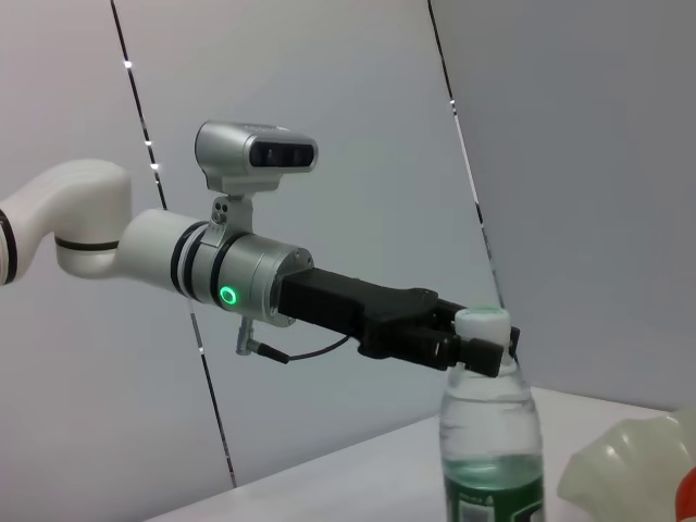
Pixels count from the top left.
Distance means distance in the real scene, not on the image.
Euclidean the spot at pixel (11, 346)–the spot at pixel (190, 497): 270 mm.
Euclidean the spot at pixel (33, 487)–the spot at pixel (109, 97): 455 mm.
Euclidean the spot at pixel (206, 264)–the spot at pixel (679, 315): 460 mm.
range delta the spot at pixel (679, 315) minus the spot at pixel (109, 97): -139 mm.
